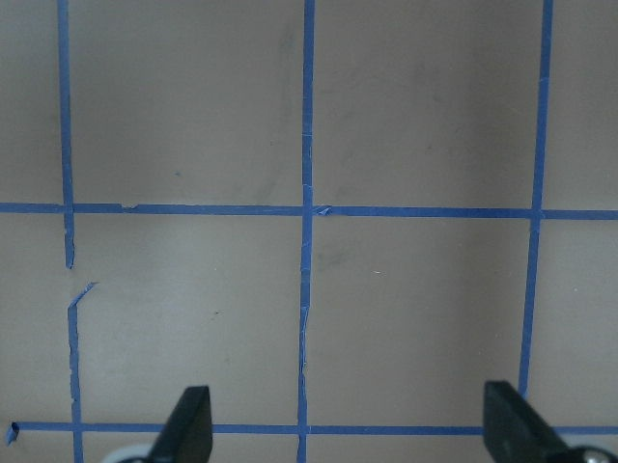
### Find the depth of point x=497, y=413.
Somewhere near 5.3 in.

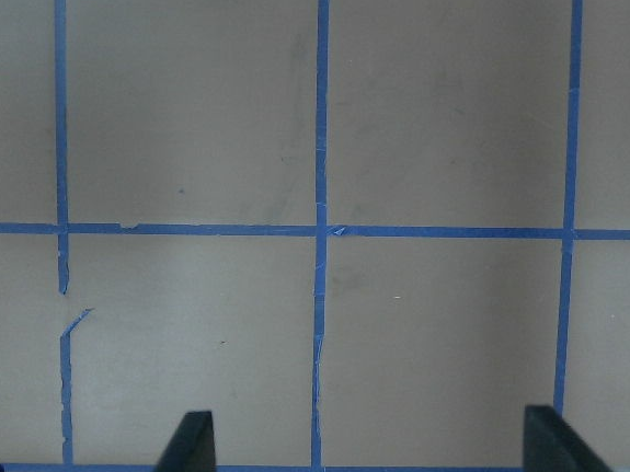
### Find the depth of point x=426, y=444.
Somewhere near 19.7 in.

